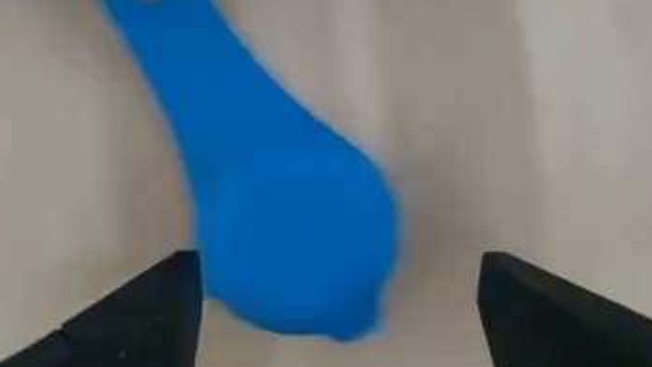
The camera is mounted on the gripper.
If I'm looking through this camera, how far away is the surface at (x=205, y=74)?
~19.7cm
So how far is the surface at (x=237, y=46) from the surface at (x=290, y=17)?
~2.0cm
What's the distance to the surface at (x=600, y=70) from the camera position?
~20.0cm
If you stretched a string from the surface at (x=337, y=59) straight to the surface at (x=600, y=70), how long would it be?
~8.3cm
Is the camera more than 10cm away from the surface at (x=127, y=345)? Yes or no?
No
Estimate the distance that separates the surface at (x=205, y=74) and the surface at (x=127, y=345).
~14.0cm
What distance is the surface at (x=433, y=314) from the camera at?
~19.8cm
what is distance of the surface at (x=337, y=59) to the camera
~20.1cm
